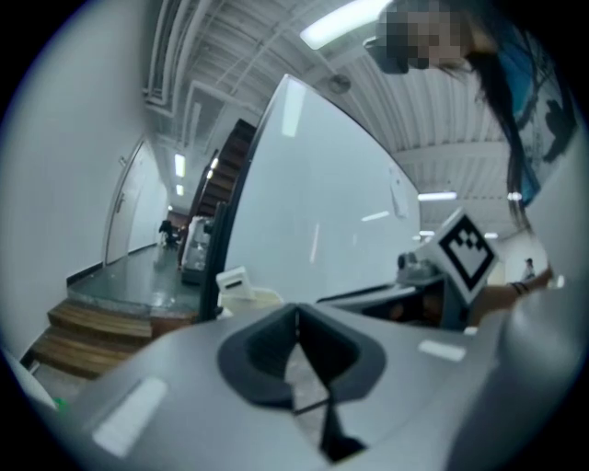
Operator: Estimate how far from the lens the point at column 277, row 250 is.
(A) 0.6 feet
(B) 1.8 feet
(C) 1.1 feet
(D) 2.9 feet
Robot: (C) 1.1 feet
Operator: How far away from the viewer does the point at column 179, row 277 sit?
(A) 6.4 feet
(B) 3.1 feet
Robot: (A) 6.4 feet
Operator: how far between the point at column 231, row 115 and the point at column 399, row 149
(A) 17.7 feet
(B) 8.7 feet
Robot: (B) 8.7 feet
Operator: From the camera, how far is the point at column 207, row 146?
(A) 11.0 feet
(B) 4.6 feet
(C) 17.0 feet
(D) 7.1 feet
Robot: (D) 7.1 feet
Operator: What distance separates the point at column 313, row 248 from the camera?
(A) 1.8 feet
(B) 1.2 feet
Robot: (B) 1.2 feet
Operator: For the point at column 399, row 149 and the point at column 231, row 115, how much farther from the camera is the first?
(A) 0.8 feet
(B) 1.4 feet
Robot: (A) 0.8 feet
